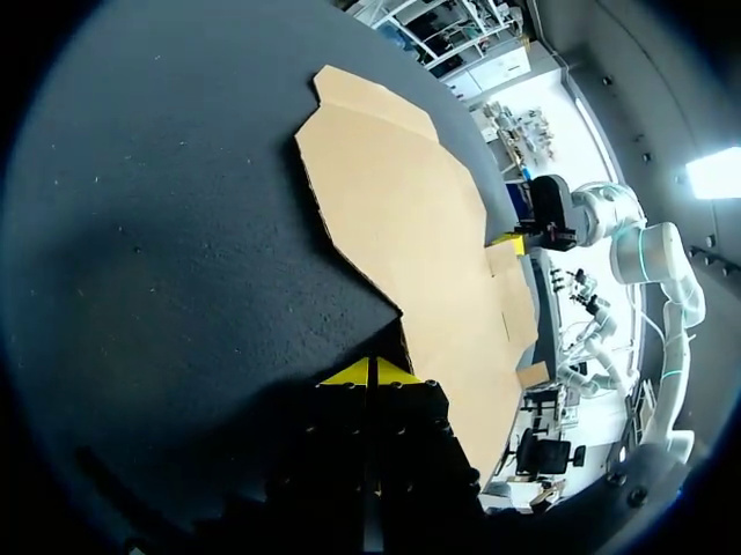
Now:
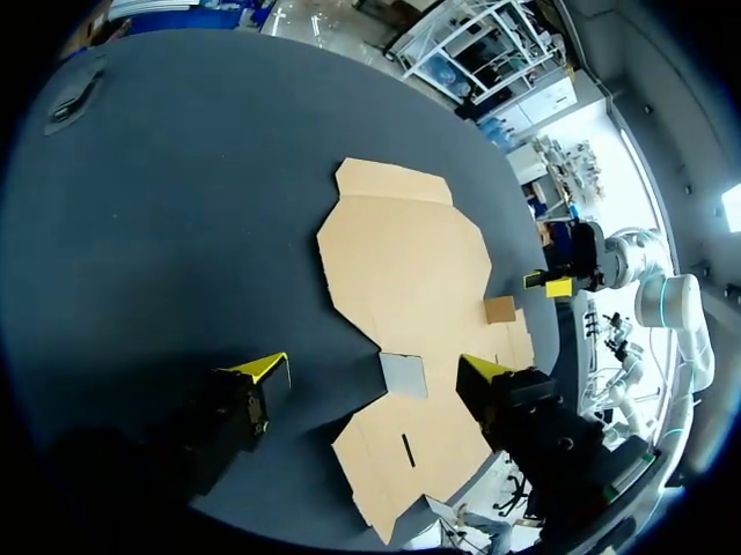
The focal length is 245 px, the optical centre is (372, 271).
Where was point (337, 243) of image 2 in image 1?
[324, 154]
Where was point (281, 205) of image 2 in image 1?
[237, 103]
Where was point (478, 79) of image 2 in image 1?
[428, 46]
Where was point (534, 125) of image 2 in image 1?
[484, 92]
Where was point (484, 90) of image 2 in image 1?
[434, 58]
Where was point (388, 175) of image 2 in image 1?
[373, 94]
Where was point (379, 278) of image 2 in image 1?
[384, 210]
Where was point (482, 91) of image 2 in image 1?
[431, 59]
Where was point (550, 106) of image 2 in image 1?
[501, 74]
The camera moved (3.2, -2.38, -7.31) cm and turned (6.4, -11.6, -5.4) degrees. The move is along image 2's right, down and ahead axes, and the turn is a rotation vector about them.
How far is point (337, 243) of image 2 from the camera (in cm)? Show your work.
Same point in image 1: (324, 154)
Lens distortion: too large to triangulate
Depth by eye ~ 19.1 cm
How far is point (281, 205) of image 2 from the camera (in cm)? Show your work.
Same point in image 1: (237, 103)
Lens distortion: too large to triangulate
Depth by eye ~ 17.6 cm
